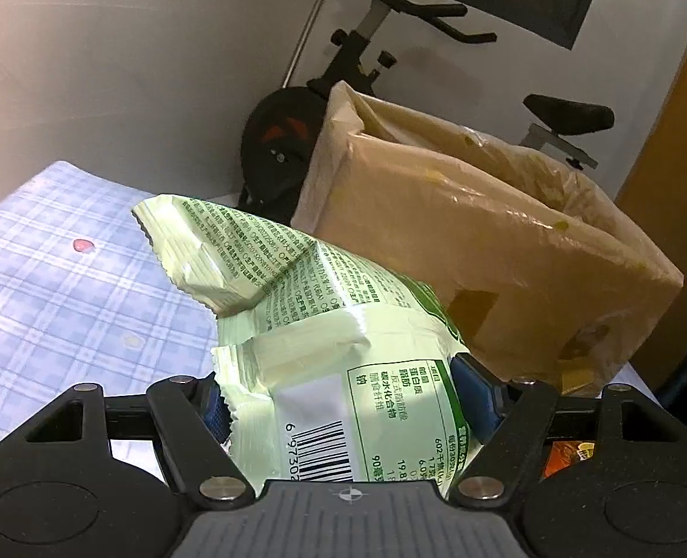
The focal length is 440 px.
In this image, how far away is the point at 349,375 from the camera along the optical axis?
0.366 ft

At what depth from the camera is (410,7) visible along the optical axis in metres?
0.867

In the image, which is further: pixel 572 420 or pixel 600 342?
pixel 600 342

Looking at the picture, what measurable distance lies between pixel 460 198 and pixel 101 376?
282mm

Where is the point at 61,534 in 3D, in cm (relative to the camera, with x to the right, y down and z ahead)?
(-4.0, 3.7, 4.5)

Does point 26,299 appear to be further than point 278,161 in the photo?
No

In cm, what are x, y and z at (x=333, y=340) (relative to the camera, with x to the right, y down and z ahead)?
(-0.3, 1.6, 11.6)

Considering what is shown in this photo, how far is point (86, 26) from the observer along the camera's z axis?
779 millimetres

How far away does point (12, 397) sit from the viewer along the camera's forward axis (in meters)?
0.241

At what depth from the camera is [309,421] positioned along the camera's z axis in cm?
11.0

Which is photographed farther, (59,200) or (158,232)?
(59,200)

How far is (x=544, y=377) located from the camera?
307 millimetres

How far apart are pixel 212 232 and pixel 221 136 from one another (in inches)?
55.91

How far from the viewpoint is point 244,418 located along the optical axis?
0.364 feet

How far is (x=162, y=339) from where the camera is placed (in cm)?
34.8

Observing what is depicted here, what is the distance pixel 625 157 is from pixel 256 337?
1.316m

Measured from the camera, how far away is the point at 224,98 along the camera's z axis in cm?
132.3

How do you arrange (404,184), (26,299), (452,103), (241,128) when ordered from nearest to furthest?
(404,184), (26,299), (452,103), (241,128)

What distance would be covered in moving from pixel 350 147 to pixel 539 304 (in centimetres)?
16.2

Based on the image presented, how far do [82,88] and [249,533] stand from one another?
115.8 cm

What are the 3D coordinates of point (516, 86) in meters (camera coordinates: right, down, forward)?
(0.530, -0.584, 1.177)

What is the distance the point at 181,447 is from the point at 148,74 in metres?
1.231

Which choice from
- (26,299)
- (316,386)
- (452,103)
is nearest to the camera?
(316,386)
